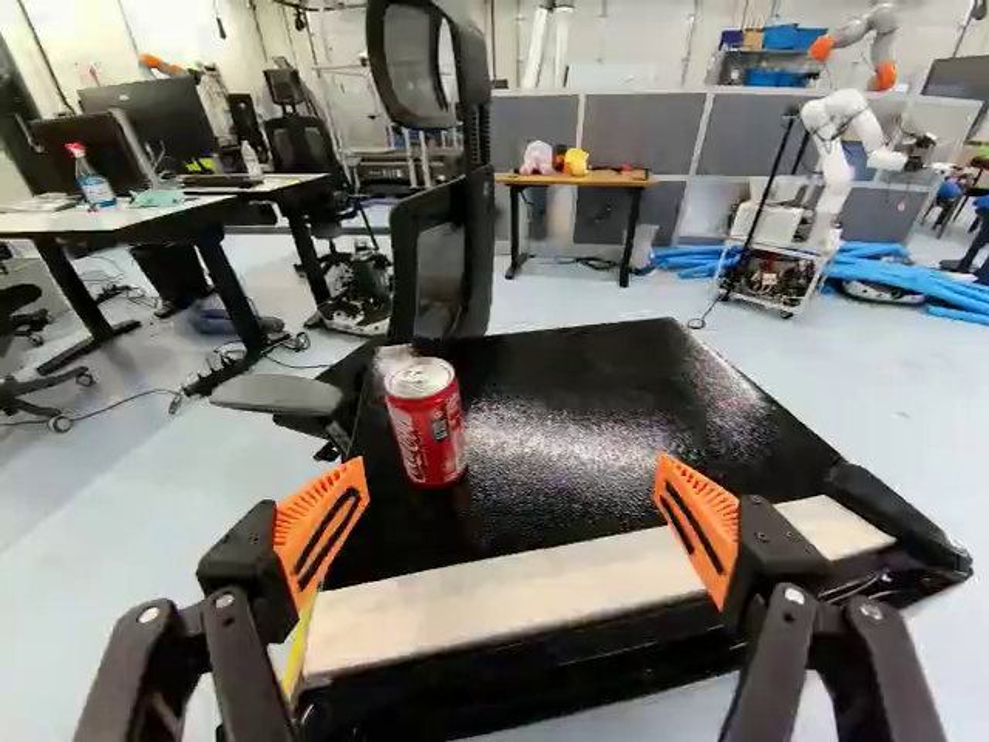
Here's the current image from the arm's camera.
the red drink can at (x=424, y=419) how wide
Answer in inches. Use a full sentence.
The physical width of the red drink can at (x=424, y=419) comes out to 2.1 inches.
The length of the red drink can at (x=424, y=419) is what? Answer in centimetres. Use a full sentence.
Tip to tip, the red drink can at (x=424, y=419) measures about 11.5 centimetres.
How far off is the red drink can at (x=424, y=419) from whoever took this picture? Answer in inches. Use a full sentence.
Measured from the camera, the red drink can at (x=424, y=419) is 11.1 inches away.
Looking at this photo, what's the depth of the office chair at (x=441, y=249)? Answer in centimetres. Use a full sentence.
Looking through the camera, the office chair at (x=441, y=249) is about 65.7 centimetres away.
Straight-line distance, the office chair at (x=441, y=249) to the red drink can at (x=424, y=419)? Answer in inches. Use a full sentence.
The Euclidean distance from the office chair at (x=441, y=249) to the red drink can at (x=424, y=419) measures 18.2 inches.
